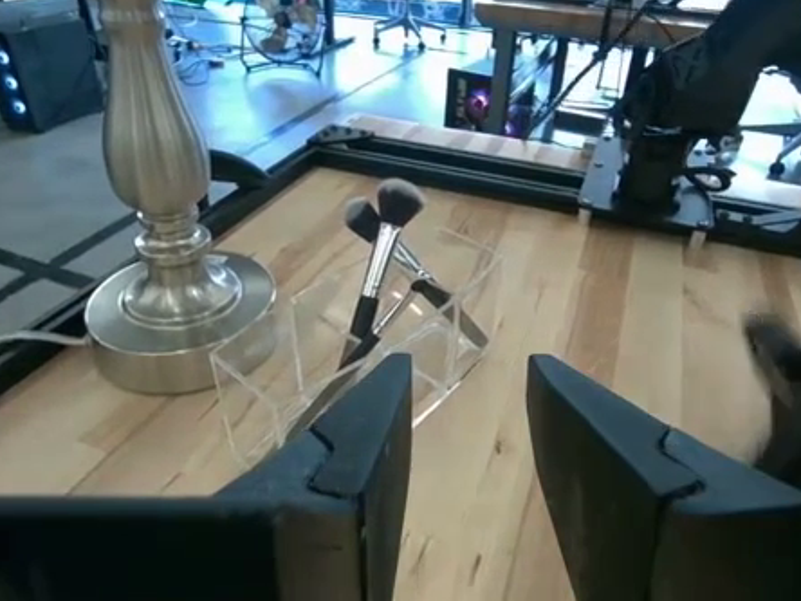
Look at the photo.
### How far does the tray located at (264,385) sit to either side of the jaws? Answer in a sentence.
The TCP must translate sideways to align with the tray located at (264,385), by 0.113m to the left.

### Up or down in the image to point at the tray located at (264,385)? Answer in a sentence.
Aiming the end effector at the tray located at (264,385) requires, in the camera image, a move down.

